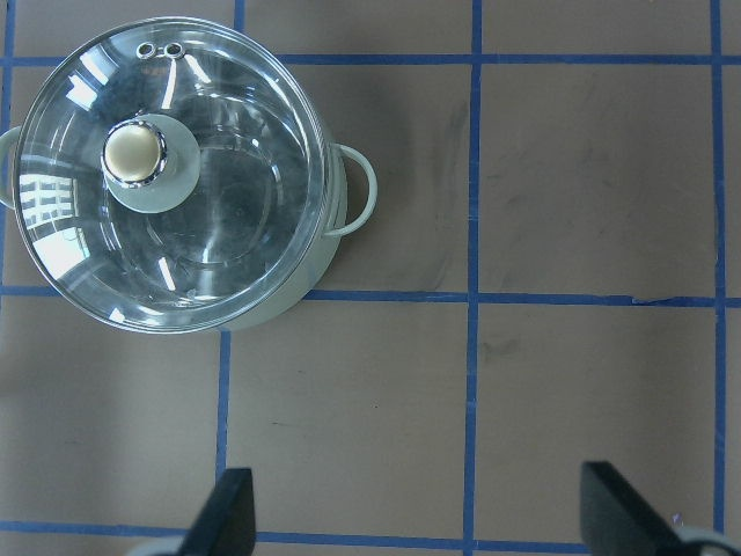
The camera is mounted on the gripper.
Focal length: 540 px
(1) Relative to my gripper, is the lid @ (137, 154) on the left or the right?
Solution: Left
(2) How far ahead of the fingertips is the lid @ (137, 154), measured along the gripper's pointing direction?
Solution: About 0.198 metres
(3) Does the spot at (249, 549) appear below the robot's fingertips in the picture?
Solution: Yes
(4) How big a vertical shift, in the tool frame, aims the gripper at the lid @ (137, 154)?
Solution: Up: 0.121 metres
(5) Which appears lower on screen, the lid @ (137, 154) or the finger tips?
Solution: The finger tips
